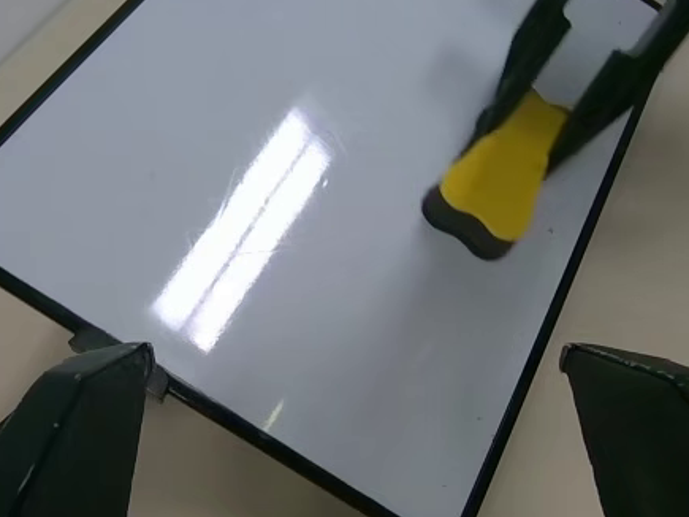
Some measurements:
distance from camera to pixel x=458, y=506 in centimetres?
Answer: 18.2cm
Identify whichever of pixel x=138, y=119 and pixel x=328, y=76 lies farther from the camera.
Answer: pixel x=328, y=76
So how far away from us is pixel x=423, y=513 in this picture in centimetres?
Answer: 17.8cm
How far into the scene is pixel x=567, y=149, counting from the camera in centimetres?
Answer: 23.0cm
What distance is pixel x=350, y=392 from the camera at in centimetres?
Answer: 18.7cm
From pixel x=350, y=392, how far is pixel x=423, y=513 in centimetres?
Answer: 4.1cm
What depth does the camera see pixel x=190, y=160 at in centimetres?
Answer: 19.9cm
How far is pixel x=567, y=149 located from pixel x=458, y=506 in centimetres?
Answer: 13.0cm
